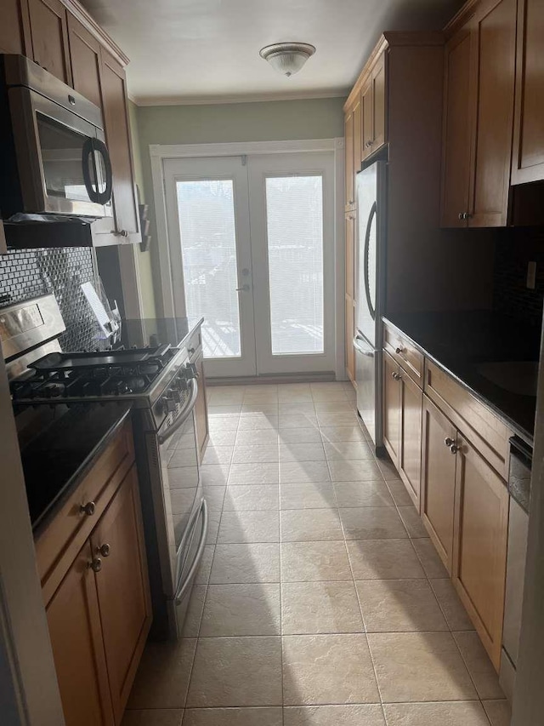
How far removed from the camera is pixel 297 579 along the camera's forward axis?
7.36 ft

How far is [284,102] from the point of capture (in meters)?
4.48

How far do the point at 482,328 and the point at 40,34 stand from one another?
7.39 ft

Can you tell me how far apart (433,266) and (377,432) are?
1030mm

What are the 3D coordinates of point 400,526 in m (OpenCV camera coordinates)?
(0.62, 0.78, 2.58)

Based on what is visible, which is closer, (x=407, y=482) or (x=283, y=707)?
(x=283, y=707)

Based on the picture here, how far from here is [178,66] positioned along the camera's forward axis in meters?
3.58

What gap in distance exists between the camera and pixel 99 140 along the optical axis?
2094 millimetres

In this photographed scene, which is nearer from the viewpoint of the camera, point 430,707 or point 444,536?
point 430,707

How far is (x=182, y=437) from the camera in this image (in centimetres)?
212

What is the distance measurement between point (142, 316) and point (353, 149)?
6.86ft

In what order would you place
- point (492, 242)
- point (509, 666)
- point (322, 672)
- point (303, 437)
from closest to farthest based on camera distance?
1. point (509, 666)
2. point (322, 672)
3. point (492, 242)
4. point (303, 437)

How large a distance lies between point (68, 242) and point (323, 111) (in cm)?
310

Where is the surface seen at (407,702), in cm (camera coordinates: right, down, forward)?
(41, 103, 163)

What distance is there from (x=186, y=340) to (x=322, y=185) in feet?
8.43

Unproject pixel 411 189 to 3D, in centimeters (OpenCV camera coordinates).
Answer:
(76, -94, 293)

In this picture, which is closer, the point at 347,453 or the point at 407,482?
the point at 407,482

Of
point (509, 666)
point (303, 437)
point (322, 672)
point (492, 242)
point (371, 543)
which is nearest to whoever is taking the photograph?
point (509, 666)

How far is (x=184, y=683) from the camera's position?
1.75m

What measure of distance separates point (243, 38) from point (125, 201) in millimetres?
1184

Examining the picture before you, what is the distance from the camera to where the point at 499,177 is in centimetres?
215

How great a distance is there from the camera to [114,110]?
2826mm

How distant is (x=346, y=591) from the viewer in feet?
7.05
